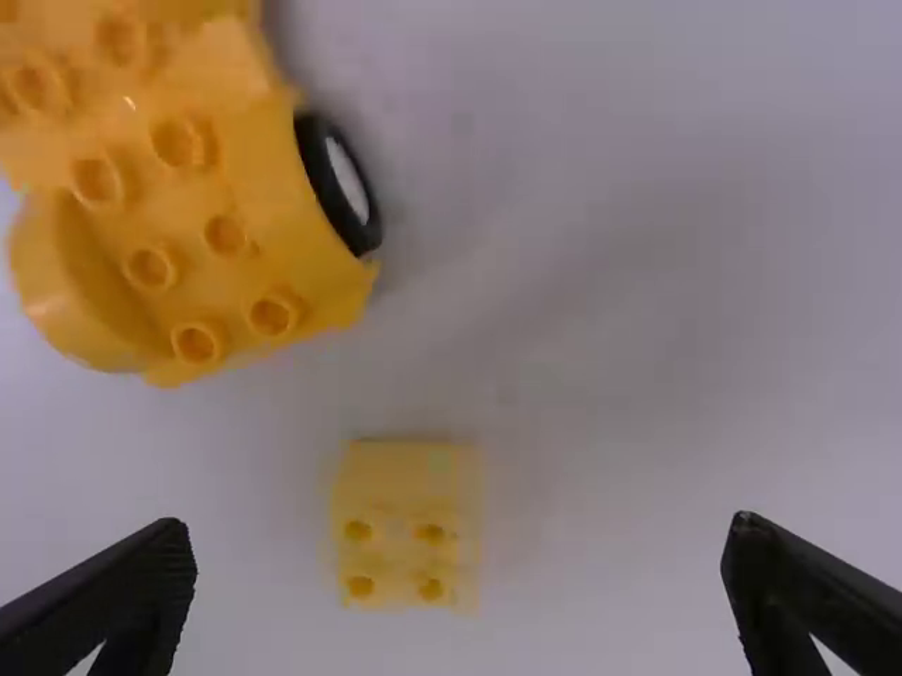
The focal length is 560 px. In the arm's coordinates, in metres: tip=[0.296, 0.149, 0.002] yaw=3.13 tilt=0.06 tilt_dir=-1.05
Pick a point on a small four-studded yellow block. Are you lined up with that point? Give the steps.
Small four-studded yellow block: at (409, 528)
Going straight down, the gripper lands at: (461, 432)
Gap right in the image ≈ -0.011 m
Gap up in the image ≈ -0.012 m
Image right, in the arm's axes = (cos(yaw), sin(yaw)) = (cos(3.13), sin(3.13)) = (-1.000, 0.012)
Image up, in the arm's axes = (-sin(yaw), cos(yaw)) = (-0.012, -1.000)
Move = gap right * image right + gap up * image up = -0.011 * (-1.000, 0.012) + (-0.012) * (-0.012, -1.000) = (0.011, 0.012) m
New position = tip + move = (0.296, 0.149) + (0.011, 0.012) = (0.307, 0.161) m
Distance to move = sqrt(0.011^2 + 0.012^2) = 0.016 m
Lined up (within 0.02 m)? 0.016 < 0.02, so yes
